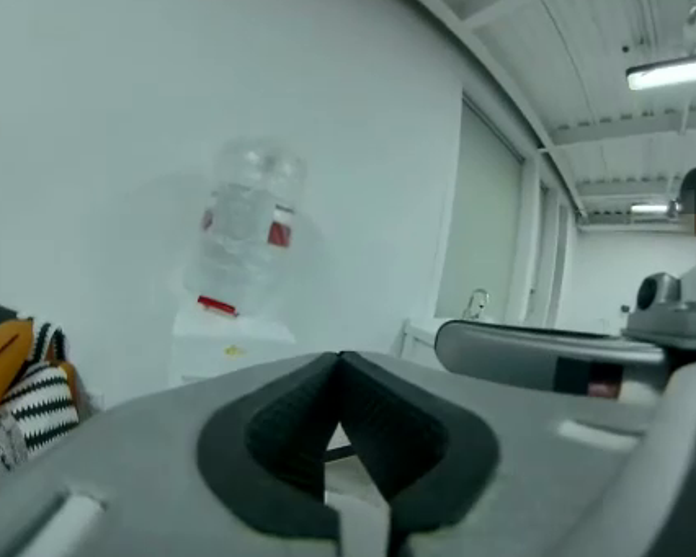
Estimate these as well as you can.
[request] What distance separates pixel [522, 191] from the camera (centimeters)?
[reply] 236.3 cm
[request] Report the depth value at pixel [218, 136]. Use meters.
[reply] 0.686 m
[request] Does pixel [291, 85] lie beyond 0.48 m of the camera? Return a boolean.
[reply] true
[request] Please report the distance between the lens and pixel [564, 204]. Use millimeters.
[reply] 3097 mm
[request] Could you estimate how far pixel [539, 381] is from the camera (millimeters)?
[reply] 79 mm
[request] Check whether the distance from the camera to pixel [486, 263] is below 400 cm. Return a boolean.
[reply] true
